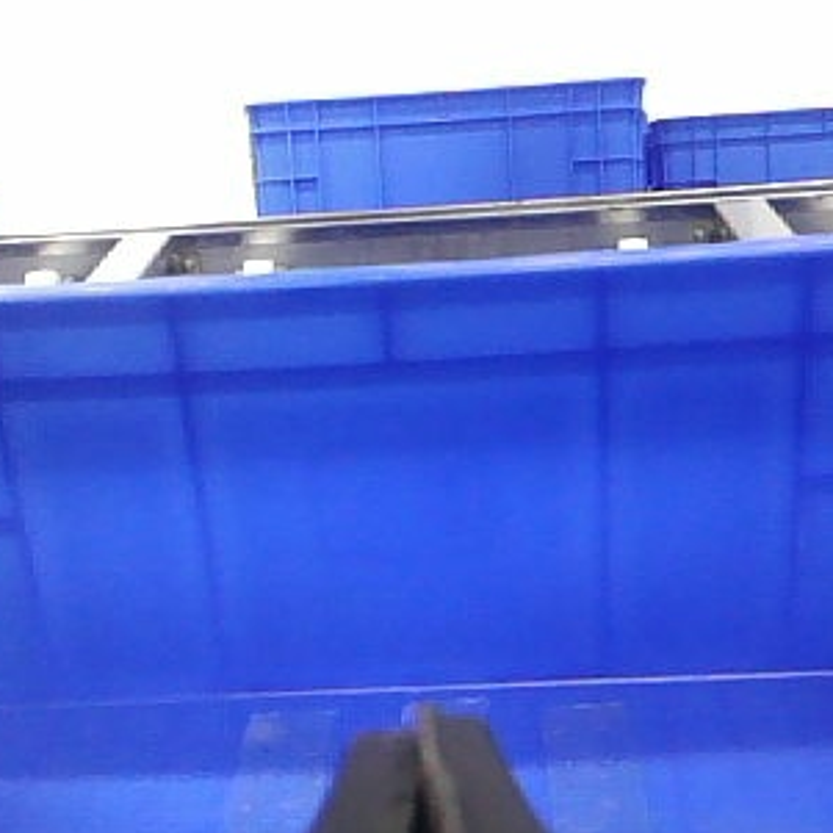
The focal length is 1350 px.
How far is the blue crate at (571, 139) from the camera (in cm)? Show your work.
Actual span ≈ 38.6 cm
Opposite edges: (252, 160), (644, 134)
Apparent span = √((644 - 252)² + (160 - 134)²) = 393 px
Depth = focal length × actual span / apparent span = 1350 × 38.6 / 393 = 132.6 cm
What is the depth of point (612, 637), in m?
0.468
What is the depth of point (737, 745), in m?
0.441
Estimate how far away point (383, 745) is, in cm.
10.9
